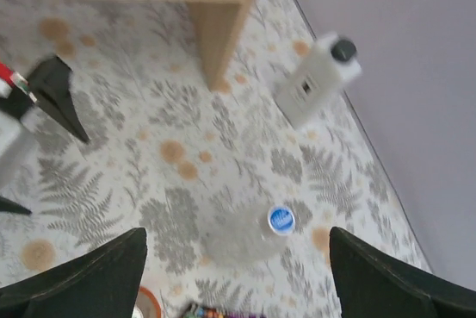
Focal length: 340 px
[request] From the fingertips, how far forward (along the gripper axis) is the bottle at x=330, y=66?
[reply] Roughly 36.4 cm ahead of the tips.
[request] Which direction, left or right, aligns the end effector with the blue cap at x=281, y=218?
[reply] Looks like right.
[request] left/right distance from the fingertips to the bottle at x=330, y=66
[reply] From here, 12.8 cm right.
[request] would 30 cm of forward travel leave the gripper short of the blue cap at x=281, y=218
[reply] No
